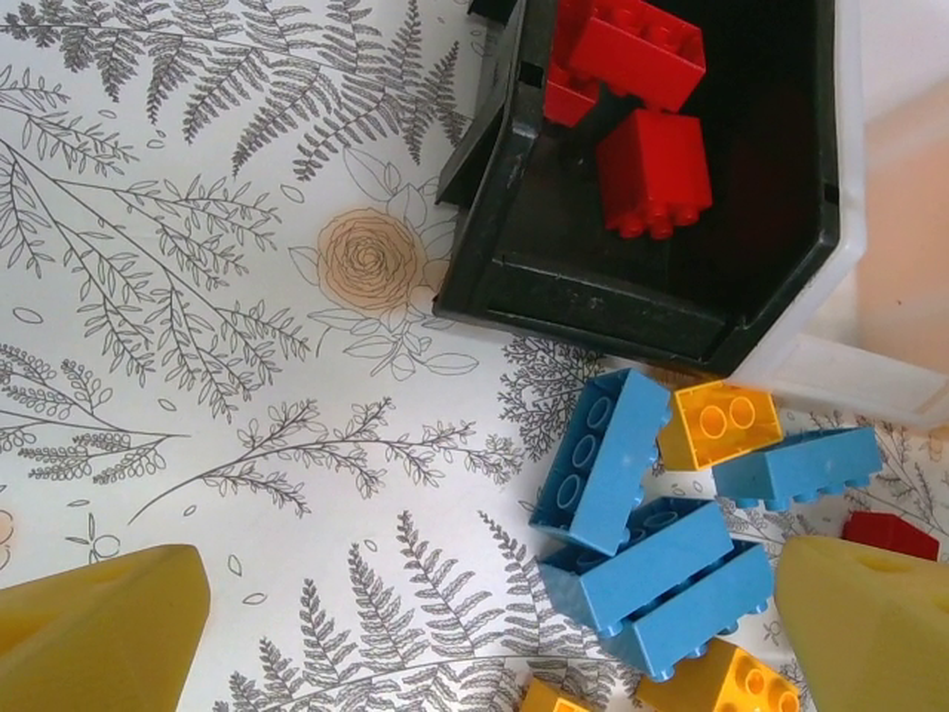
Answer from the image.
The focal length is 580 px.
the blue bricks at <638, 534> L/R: right
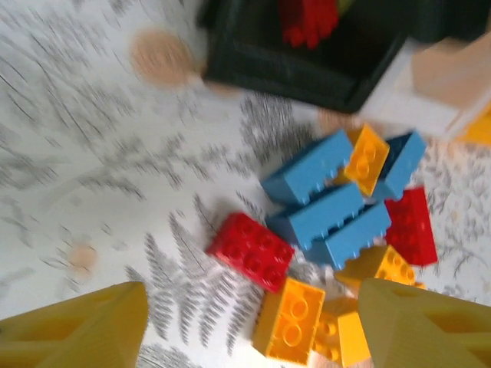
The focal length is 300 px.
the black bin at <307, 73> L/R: right
